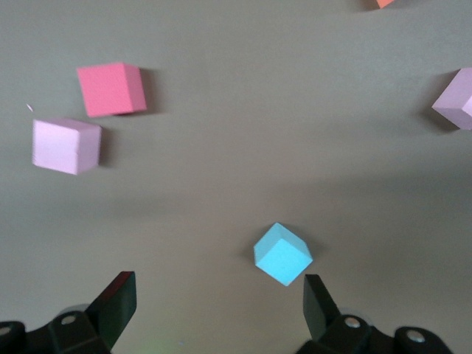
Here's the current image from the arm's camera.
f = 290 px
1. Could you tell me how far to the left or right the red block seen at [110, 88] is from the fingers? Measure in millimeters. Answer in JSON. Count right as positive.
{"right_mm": -152}
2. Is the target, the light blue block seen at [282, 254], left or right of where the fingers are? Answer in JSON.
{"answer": "right"}
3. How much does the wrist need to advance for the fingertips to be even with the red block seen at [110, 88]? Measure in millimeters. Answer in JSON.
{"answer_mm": 211}
